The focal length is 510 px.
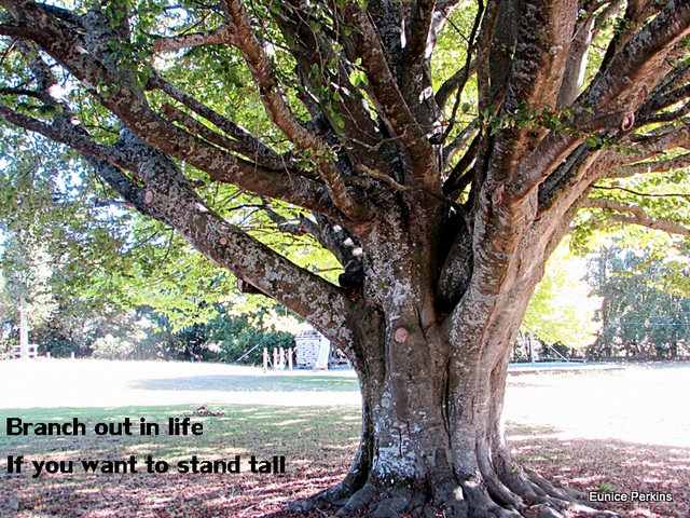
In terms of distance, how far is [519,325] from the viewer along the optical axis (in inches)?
196

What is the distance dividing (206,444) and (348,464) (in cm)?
309

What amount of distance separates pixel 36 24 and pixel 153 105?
3619 millimetres

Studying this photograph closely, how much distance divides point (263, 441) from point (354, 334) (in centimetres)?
503

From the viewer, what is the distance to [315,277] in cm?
488

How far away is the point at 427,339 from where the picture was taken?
459cm

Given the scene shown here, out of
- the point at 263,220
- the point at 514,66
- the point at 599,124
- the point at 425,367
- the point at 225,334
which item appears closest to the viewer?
the point at 599,124

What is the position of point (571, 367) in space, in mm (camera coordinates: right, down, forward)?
(15203, 7258, 34125)

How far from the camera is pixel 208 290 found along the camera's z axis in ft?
37.7

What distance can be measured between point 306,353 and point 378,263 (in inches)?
1480

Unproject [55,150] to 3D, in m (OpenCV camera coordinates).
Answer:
(-4.44, -1.66, 7.82)

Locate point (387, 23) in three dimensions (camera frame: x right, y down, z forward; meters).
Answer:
(0.47, -2.59, 5.59)

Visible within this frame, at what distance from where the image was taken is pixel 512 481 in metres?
4.81

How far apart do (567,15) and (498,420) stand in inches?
141

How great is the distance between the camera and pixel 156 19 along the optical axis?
7.73 meters

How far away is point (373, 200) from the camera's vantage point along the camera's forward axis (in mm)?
5117

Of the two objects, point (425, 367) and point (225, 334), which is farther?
point (225, 334)

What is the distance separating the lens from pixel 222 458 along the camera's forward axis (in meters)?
7.57

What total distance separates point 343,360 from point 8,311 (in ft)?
87.6

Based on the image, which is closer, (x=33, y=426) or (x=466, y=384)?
(x=466, y=384)

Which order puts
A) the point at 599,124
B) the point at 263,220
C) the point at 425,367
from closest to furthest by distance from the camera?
1. the point at 599,124
2. the point at 425,367
3. the point at 263,220

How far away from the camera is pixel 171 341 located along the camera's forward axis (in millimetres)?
49219

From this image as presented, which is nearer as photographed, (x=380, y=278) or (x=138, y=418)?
(x=380, y=278)
